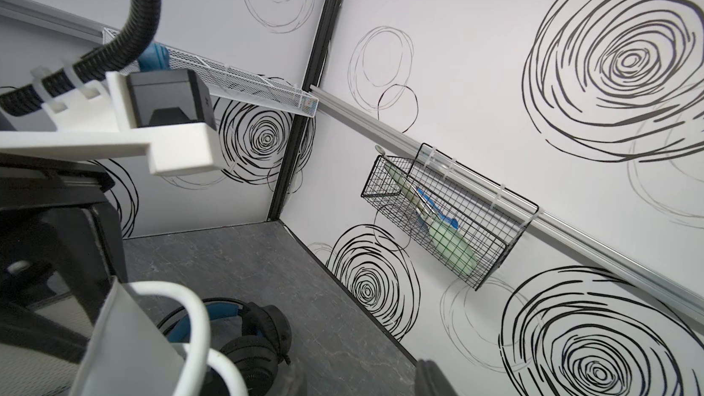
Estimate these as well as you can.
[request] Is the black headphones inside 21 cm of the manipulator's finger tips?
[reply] no
